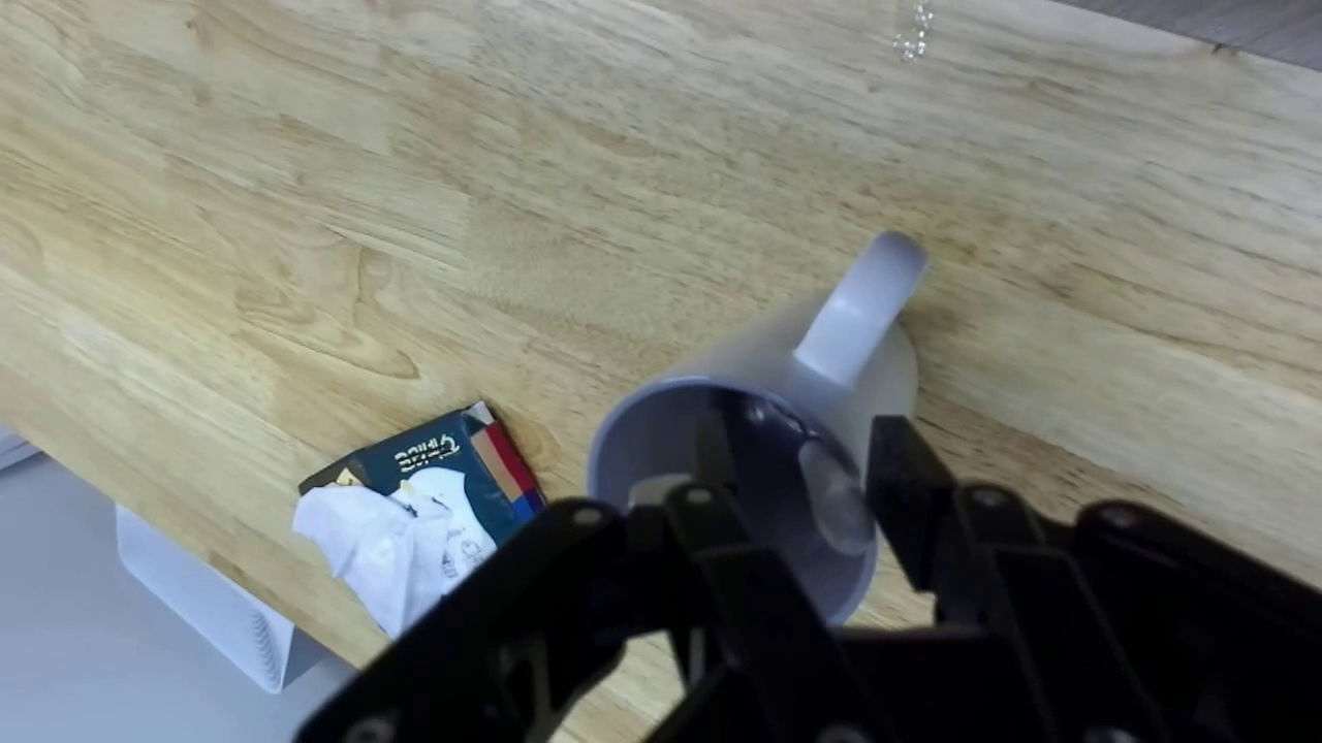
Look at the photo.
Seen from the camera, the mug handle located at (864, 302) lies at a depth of 20 cm.
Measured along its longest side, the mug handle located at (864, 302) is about 4 cm.
